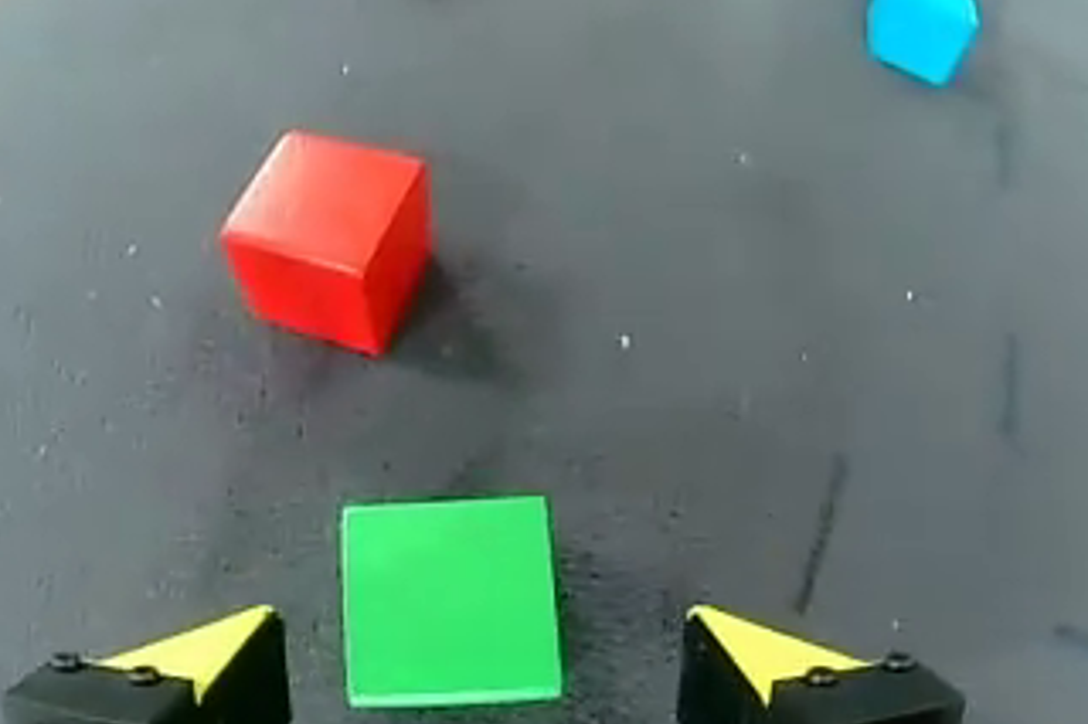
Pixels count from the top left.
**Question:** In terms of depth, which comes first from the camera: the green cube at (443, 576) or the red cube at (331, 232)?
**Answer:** the green cube

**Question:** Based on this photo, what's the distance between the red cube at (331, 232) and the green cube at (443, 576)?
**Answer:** 63 mm

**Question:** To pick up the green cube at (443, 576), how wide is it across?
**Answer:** 29 mm

